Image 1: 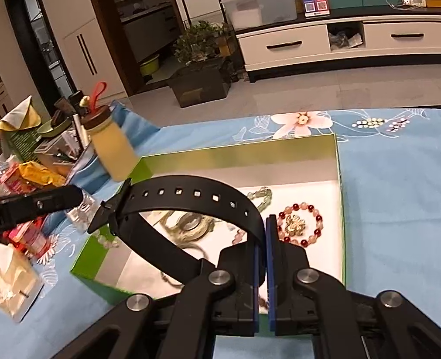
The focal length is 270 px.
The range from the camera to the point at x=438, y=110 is 34.0 centimetres.
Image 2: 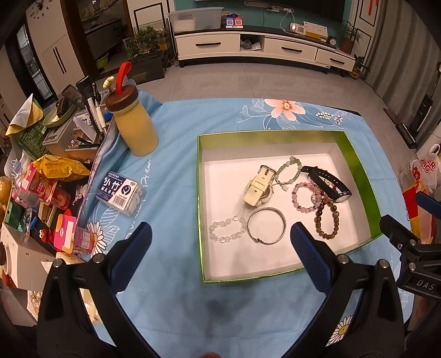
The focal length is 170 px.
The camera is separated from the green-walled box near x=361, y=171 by 21.6 centimetres.
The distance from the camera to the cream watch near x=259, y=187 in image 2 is 22.0 centimetres.
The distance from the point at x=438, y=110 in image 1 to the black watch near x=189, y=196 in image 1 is 47.0 centimetres.
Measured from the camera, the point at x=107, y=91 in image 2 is 32.2 centimetres away.
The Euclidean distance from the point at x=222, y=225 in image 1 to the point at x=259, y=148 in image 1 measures 10.7 centimetres.
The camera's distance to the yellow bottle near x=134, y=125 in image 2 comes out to 26.8 centimetres.
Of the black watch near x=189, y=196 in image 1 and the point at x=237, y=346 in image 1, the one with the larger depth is the point at x=237, y=346 in image 1.
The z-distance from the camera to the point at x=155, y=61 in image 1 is 311.2 centimetres.
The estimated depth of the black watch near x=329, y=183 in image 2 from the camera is 27.7 centimetres.
